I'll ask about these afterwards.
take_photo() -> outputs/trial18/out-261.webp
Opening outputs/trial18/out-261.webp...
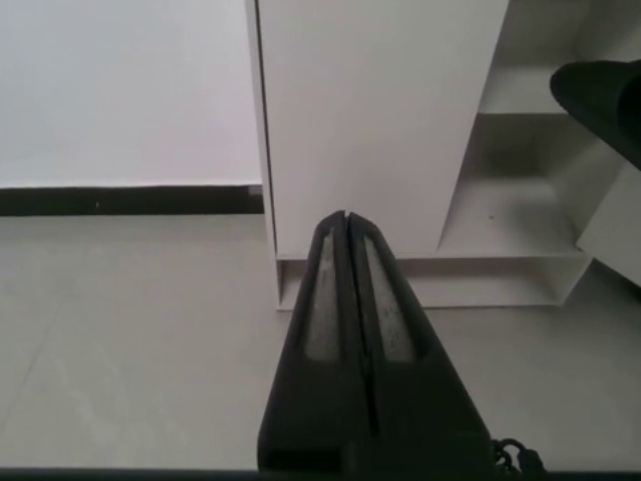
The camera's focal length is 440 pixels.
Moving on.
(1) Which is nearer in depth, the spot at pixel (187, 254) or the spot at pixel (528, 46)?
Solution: The spot at pixel (528, 46).
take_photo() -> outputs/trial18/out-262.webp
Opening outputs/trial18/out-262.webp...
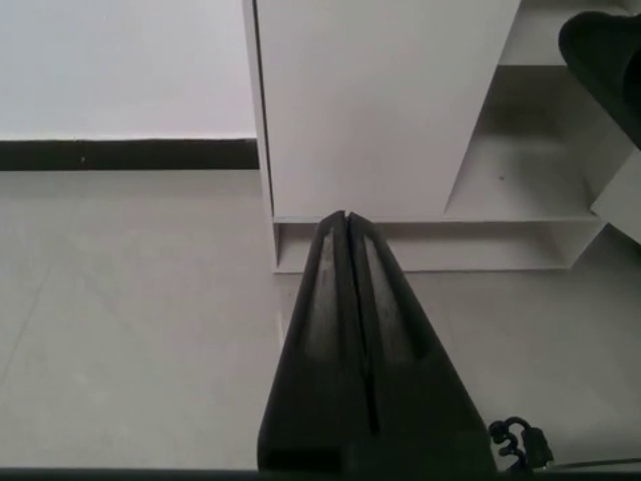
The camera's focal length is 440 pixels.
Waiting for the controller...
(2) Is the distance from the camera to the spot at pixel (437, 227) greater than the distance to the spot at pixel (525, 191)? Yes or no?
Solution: Yes
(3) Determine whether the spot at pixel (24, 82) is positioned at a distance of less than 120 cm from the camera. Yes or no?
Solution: Yes
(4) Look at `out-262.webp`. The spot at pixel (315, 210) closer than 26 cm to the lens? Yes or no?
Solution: No
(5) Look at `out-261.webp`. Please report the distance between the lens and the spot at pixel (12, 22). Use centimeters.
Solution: Looks like 58.3 cm.
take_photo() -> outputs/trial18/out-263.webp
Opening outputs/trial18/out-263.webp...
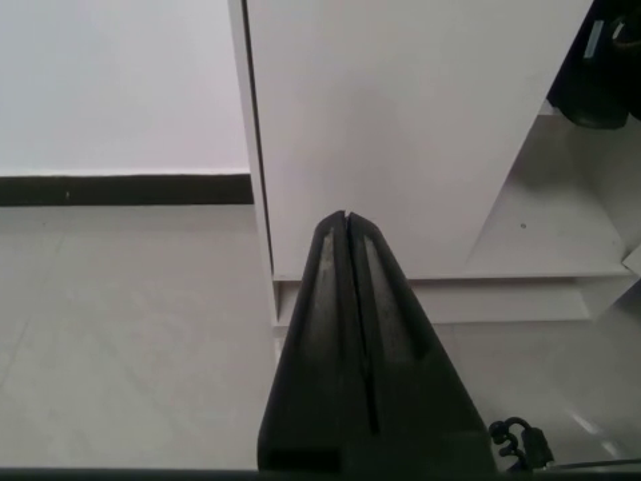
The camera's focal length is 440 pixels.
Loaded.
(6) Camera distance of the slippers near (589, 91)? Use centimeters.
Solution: 37.4 cm.
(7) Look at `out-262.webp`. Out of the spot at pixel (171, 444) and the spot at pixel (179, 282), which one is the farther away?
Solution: I think the spot at pixel (179, 282).
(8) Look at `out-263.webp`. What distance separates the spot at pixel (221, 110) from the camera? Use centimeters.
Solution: It's roughly 58.7 cm from the lens.
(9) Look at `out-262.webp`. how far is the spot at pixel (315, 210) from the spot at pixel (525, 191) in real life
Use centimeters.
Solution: 28.4 cm or so.
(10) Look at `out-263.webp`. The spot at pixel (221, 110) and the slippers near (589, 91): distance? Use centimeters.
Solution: roughly 42.4 cm
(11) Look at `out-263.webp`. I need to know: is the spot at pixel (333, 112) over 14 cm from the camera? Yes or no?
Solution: Yes
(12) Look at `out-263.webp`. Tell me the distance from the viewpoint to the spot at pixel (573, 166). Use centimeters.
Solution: Roughly 59.5 cm from the viewpoint.
